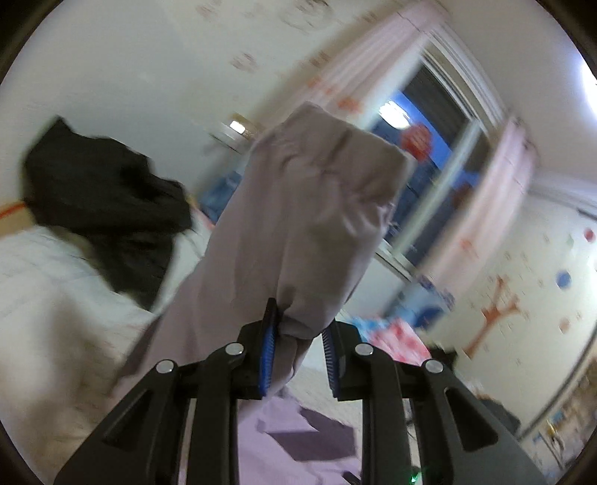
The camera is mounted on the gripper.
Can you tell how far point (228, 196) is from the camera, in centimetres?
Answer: Looks like 88.4 cm.
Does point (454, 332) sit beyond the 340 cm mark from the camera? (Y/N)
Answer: N
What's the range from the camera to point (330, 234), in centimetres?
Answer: It's 9.0 cm away.
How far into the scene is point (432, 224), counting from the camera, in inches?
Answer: 54.5 in from the camera.
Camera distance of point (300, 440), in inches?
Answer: The depth is 14.9 in.
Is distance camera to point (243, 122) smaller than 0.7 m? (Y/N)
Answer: N
